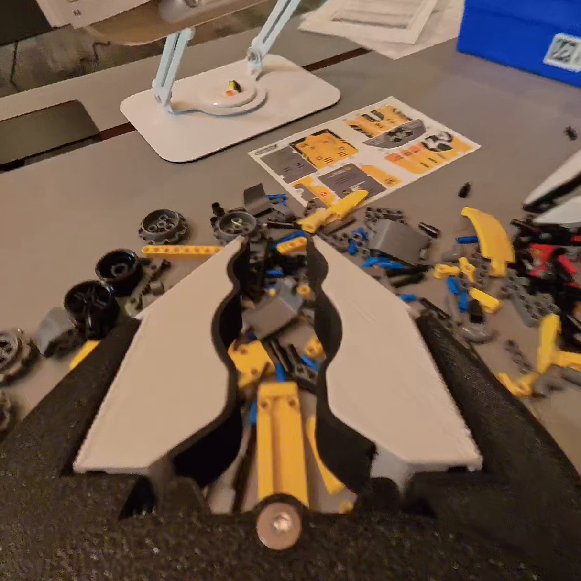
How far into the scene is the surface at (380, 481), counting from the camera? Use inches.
Approximately 2.4 in
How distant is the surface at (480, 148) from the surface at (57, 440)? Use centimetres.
Approximately 42.3 cm
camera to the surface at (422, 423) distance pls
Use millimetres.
Approximately 71 mm
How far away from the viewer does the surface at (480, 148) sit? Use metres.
Approximately 0.381 m
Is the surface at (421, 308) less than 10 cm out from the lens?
No
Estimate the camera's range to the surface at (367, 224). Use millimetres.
Approximately 315 mm
